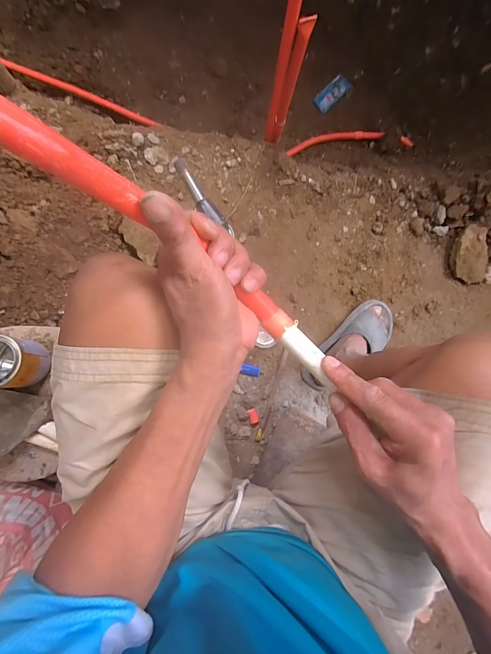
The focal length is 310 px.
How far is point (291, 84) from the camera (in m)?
0.63
